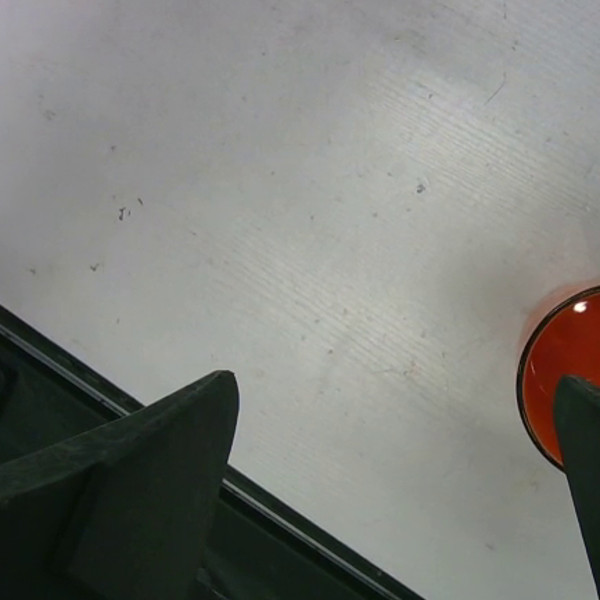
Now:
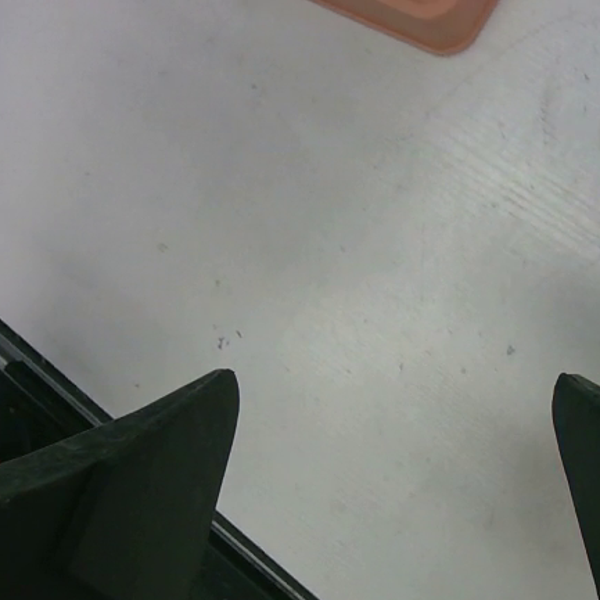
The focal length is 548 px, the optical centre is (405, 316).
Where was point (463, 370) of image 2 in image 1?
[375, 213]
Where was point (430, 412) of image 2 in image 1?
[344, 261]
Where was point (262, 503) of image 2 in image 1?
[177, 381]
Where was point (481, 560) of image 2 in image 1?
[404, 409]
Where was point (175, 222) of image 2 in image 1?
[61, 85]
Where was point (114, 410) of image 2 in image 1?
[8, 301]
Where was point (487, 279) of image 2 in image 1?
[393, 115]
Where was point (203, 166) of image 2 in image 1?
[87, 21]
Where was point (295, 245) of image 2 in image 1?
[194, 99]
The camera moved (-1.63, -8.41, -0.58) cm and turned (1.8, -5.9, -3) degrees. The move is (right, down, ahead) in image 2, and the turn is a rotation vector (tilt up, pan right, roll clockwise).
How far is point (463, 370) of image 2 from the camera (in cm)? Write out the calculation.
Same point in image 1: (375, 213)
Lens distortion: small
Corrected for the turn = (375, 213) rotated by (-1.8, 5.9, 3) degrees = (436, 231)
Parallax in y = 231 - 370 = -139 px
Pixels from centre = 231 - 316 = -85 px
Depth = (focal length · move down - pixels from centre · move ahead) / parallax = (548 · (-8.41) - (-85) · (-0.58)) / (-139) = (-4608.68 - 49.3) / (-139) = -4657.98 / (-139) = 33.5 cm
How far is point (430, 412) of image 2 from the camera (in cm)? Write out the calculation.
Same point in image 1: (344, 261)
Lens distortion: small
Corrected for the turn = (344, 261) rotated by (-1.8, 5.9, 3) degrees = (403, 277)
Parallax in y = 277 - 412 = -135 px
Pixels from centre = 277 - 316 = -39 px
Depth = (focal length · move down - pixels from centre · move ahead) / parallax = (548 · (-8.41) - (-39) · (-0.58)) / (-135) = (-4608.68 - 22.62) / (-135) = -4631.3 / (-135) = 34.3 cm
